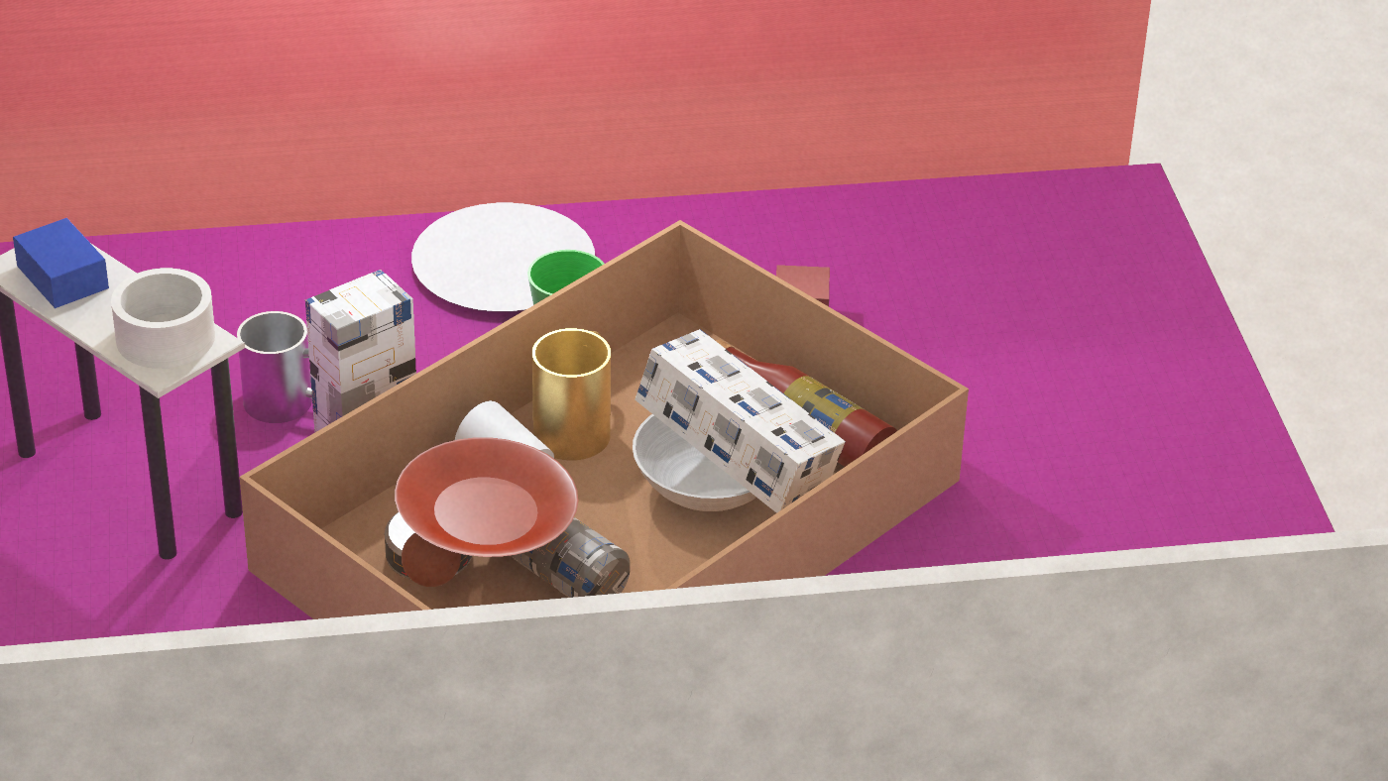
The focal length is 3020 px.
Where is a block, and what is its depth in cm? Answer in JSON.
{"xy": [60, 263], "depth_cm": 289.0}
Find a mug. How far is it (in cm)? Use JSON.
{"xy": [275, 367], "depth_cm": 307.3}
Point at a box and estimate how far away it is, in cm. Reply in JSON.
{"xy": [738, 419], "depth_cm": 293.3}
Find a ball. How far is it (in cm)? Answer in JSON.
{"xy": [428, 562], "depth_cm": 285.3}
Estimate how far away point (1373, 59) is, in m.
5.44
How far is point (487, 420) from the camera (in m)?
3.02
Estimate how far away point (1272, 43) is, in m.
5.48
